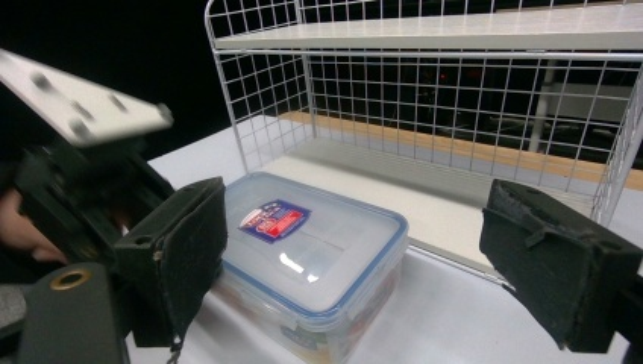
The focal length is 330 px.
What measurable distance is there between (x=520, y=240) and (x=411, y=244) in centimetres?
26.5

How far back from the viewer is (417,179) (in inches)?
16.63

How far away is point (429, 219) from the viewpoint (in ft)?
1.153

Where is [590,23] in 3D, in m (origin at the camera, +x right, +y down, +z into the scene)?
(0.180, -0.105, 0.218)

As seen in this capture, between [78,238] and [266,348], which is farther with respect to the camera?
[266,348]

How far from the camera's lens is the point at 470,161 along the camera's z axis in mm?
449

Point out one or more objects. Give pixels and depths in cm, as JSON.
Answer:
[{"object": "red-and-blue sticker", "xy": [275, 220], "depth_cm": 27.9}, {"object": "box", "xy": [311, 254], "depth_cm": 24.1}]

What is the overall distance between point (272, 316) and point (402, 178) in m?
0.266

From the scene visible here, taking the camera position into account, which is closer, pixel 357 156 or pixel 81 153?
pixel 81 153

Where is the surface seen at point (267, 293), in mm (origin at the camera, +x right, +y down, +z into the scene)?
(-35, 73, 215)

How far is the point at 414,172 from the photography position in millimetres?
441

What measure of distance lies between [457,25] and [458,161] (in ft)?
0.760

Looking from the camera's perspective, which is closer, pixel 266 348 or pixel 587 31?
pixel 587 31

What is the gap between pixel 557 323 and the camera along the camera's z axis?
0.070 meters

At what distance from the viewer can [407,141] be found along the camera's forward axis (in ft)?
1.829

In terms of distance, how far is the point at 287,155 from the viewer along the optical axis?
20.81 inches

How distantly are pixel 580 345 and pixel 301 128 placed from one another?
63.1 cm

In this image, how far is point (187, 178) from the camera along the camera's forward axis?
1.718 feet
